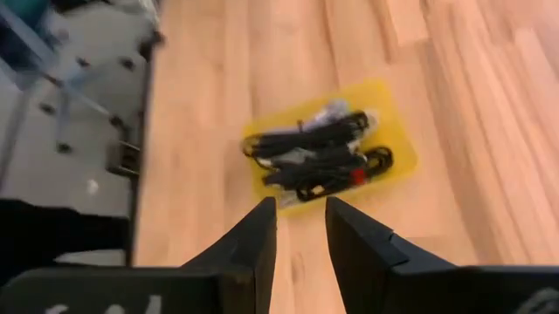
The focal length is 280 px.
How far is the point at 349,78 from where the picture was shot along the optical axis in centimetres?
41.2

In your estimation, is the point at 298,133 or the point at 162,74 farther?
the point at 162,74

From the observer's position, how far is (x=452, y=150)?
34.2 centimetres

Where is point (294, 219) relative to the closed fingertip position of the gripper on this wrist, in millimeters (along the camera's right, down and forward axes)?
(13, 60, 259)

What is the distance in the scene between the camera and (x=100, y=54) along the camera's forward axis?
1.848 m

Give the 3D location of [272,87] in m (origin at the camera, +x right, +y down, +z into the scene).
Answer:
(-0.006, -0.113, 0.444)

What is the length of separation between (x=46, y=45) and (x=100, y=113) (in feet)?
1.499

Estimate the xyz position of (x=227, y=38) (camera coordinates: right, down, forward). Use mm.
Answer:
(-88, -216, 503)

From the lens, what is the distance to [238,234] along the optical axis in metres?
0.073

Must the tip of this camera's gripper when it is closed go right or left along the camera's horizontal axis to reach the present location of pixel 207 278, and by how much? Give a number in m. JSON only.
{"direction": "left", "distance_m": 0.019}

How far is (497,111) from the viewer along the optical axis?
34.3cm

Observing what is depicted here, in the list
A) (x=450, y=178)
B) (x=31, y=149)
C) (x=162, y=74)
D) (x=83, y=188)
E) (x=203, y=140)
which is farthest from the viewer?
(x=31, y=149)

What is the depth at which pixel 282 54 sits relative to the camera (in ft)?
1.506

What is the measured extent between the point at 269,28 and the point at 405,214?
0.368 meters

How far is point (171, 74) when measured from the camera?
1.679ft

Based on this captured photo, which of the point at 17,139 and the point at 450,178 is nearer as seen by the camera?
the point at 450,178

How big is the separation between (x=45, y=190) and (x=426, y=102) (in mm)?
1966

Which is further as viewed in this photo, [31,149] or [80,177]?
[31,149]

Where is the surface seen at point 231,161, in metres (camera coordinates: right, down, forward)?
(-0.068, 0.004, 0.420)

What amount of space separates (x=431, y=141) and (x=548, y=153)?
119 mm

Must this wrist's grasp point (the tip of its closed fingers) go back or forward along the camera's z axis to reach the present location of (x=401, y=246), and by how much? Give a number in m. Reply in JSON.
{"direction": "back", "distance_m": 0.043}

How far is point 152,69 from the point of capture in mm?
531

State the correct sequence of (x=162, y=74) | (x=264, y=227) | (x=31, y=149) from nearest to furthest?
(x=264, y=227)
(x=162, y=74)
(x=31, y=149)

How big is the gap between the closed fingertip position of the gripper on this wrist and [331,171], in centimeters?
22.5

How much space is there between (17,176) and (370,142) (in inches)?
84.87

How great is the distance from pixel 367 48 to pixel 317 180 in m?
0.228

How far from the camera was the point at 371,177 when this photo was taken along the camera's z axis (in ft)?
1.135
